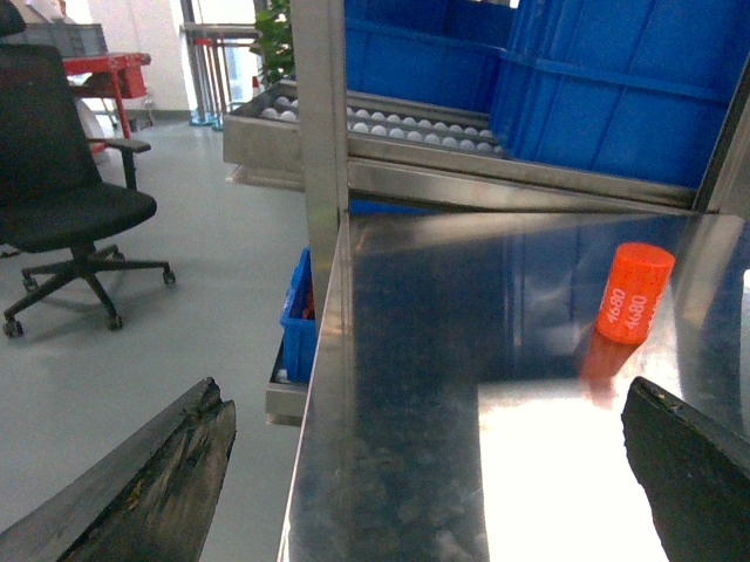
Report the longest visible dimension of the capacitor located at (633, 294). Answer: 0.093 meters
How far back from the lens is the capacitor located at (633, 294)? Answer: 0.408 meters
